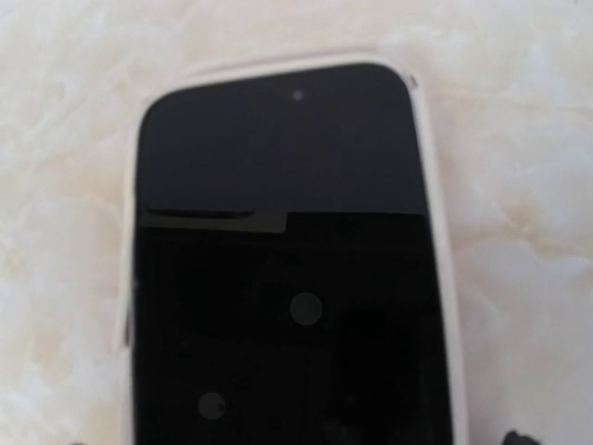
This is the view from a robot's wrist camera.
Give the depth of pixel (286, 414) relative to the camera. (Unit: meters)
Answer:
0.105 meters, roughly.
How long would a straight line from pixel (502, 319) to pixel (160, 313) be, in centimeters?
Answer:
Close to 8.3 centimeters.
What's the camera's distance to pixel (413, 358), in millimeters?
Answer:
I'd estimate 104 millimeters.
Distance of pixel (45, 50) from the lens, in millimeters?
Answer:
I'd say 147 millimeters.
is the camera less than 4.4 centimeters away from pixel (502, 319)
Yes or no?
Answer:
no
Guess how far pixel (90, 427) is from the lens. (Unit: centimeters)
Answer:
Depth: 11.1 centimeters.
